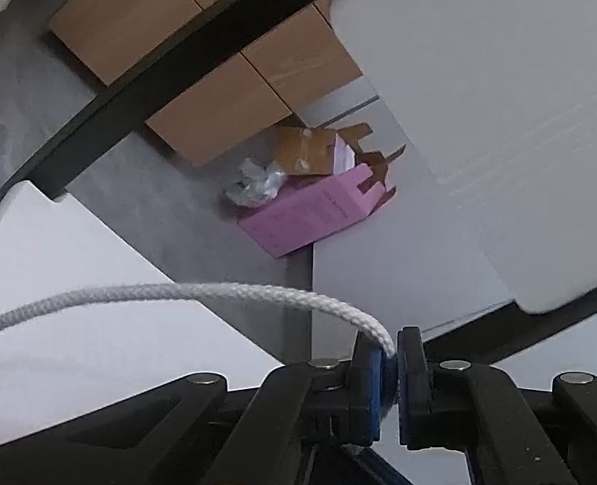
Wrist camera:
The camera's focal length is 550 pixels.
Query: What depth would a depth sensor at the camera report for pixel (x=476, y=285)?
Result: 90.3 centimeters.
Query: Is pixel (x=320, y=80) nearer the camera than pixel (x=257, y=351), or is it the reverse?
Result: Pixel (x=257, y=351).
Query: Tell me the distance from the camera to pixel (x=544, y=195).
Result: 31.9 centimeters.
Query: Quick one: depth of pixel (x=223, y=333)?
Result: 39.0 centimeters.
Query: distance camera pixel (x=565, y=162)
Result: 30.2 centimeters.
